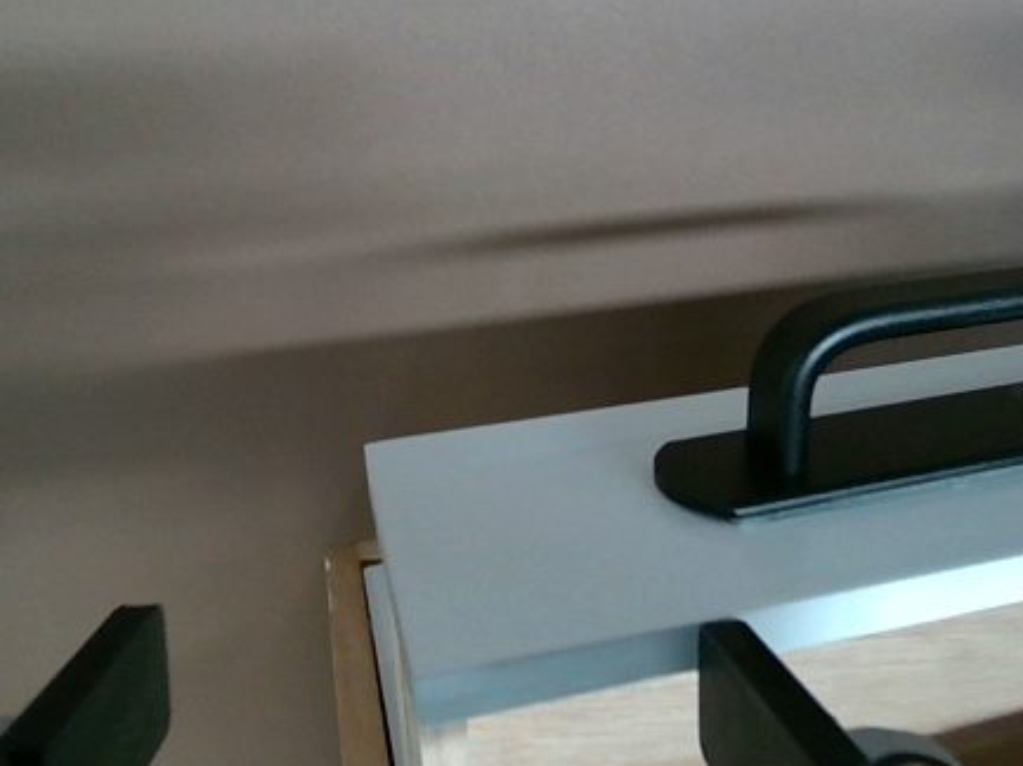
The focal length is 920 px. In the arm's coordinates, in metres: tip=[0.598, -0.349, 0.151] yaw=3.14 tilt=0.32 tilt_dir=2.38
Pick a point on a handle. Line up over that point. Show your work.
Handle: at (967, 320)
Spot straight below the gripper: (441, 619)
Gap right in the picture ≈ 0.112 m
Gap up in the picture ≈ 0.041 m
Picture right, in the arm's axes = (cos(yaw), sin(yaw)) = (cos(3.14), sin(3.14)) = (-1.000, 0.002)
Picture up, in the arm's axes = (-sin(yaw), cos(yaw)) = (-0.002, -1.000)
Move = gap right × picture right + gap up × picture up = 0.112 × (-1.000, 0.002) + 0.041 × (-0.002, -1.000) = (-0.112, -0.041) m
New position = tip + move = (0.598, -0.349) + (-0.112, -0.041) = (0.486, -0.390) m
Distance to move = √((-0.112)² + (-0.041)²) = 0.119 m
Already lined up (within 0.02 m)? 0.119 ≥ 0.02, so no
